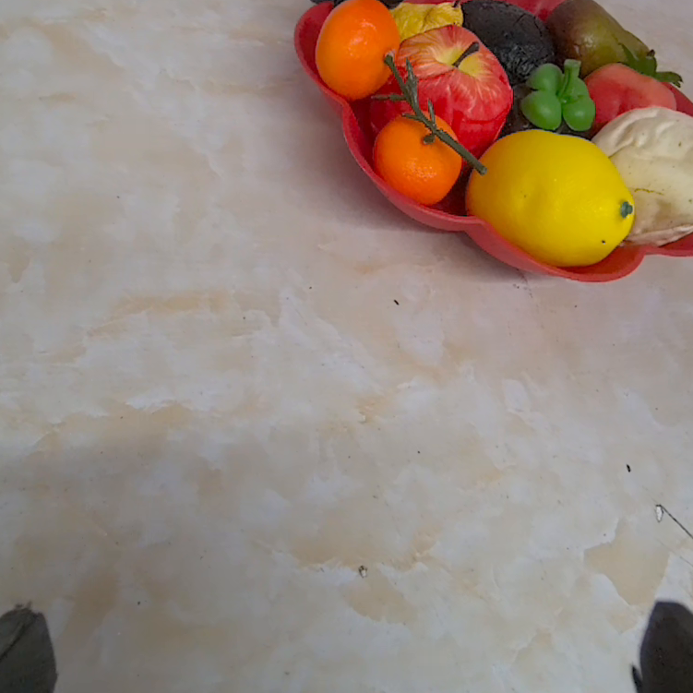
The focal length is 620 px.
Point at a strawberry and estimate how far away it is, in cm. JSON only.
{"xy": [622, 90], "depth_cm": 35.8}
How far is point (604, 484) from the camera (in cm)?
27.9
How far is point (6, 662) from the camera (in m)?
0.085
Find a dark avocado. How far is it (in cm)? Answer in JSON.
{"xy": [507, 33], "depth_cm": 37.4}
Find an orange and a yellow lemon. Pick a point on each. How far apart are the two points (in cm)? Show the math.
Orange: pixel (354, 42), depth ≈ 28.6 cm
Yellow lemon: pixel (551, 197), depth ≈ 27.5 cm
Offset in the image plane ≈ 11.0 cm
Depth offset = 28.6 - 27.5 = 1.1 cm
Straight-line distance = sqrt(offset in the image plane^2 + depth offset^2) = sqrt(11.0^2 + 1.1^2) = 11.1 cm
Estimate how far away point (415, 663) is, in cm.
21.9
